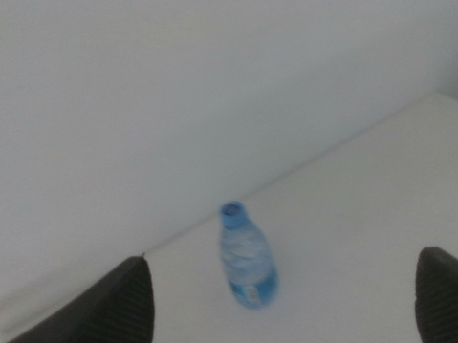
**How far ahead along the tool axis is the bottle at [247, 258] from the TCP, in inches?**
13.8

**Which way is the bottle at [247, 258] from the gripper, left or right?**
left

